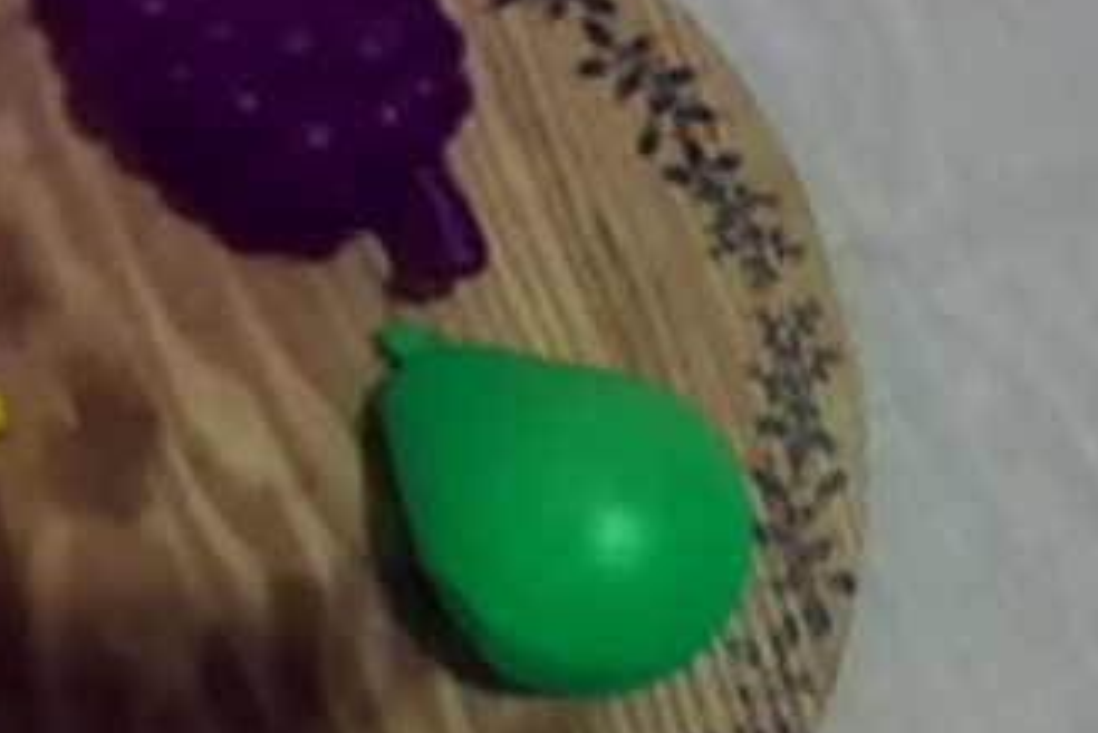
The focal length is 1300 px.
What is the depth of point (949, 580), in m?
0.340
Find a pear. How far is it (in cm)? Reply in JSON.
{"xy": [570, 483], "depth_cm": 24.3}
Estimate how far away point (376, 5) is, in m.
0.250
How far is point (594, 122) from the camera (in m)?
0.309
